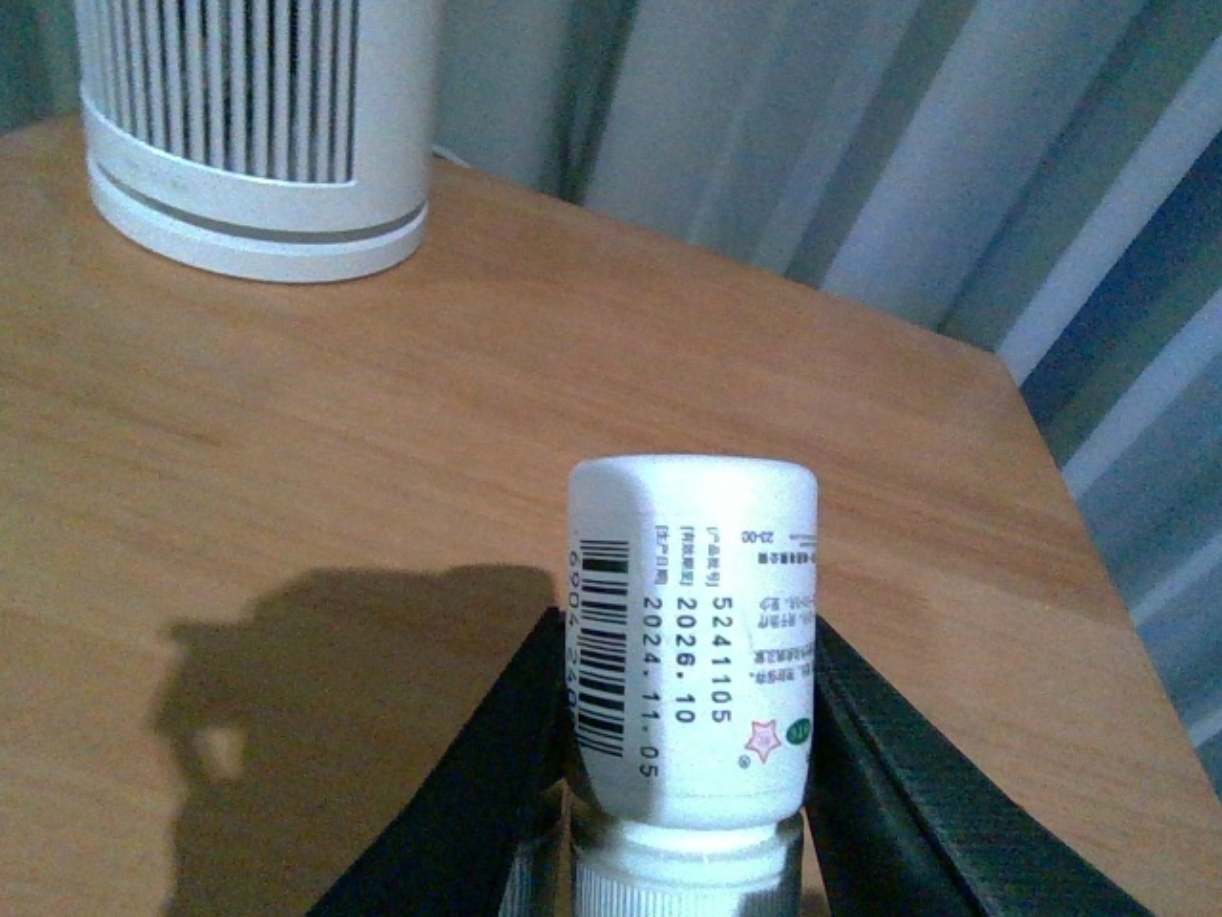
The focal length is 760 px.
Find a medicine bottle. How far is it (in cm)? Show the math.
Pixel: (692, 633)
Opposite edges: (565, 684), (811, 688)
Apparent span = √((811 − 565)² + (688 − 684)²) = 246 px
Real span ≈ 2.6 cm
Distance from the camera = focal length × real span / apparent span = 760 × 2.6 / 246 = 8.0 cm
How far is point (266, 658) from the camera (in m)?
0.17
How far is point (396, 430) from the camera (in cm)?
23.5
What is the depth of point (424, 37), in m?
0.25
